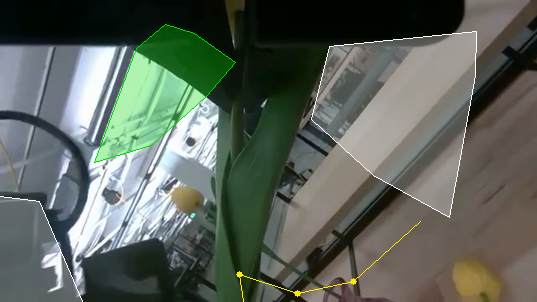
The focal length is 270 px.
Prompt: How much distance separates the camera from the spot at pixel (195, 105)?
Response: roughly 433.0 centimetres

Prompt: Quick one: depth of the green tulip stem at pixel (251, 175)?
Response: roughly 8.6 centimetres

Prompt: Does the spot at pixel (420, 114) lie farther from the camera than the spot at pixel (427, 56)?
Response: no

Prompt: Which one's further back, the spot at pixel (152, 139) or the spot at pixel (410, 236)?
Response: the spot at pixel (152, 139)

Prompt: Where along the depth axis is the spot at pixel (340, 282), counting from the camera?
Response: roughly 28.1 centimetres

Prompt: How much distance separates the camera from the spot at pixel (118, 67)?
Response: roughly 342.1 centimetres

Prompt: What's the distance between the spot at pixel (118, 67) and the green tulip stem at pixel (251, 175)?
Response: roughly 396.7 centimetres

